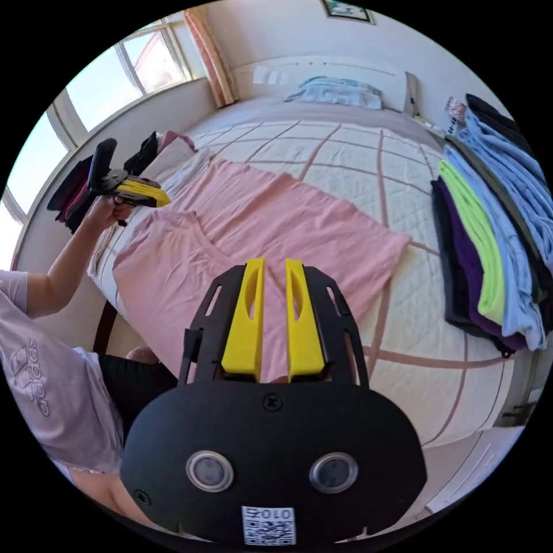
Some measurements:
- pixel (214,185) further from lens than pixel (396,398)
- Yes.
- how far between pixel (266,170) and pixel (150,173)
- 396mm.
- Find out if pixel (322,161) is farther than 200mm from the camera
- Yes.
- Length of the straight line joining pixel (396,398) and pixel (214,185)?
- 544mm.
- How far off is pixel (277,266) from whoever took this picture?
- 229mm.
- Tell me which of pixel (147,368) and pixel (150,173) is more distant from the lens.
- Pixel (150,173).
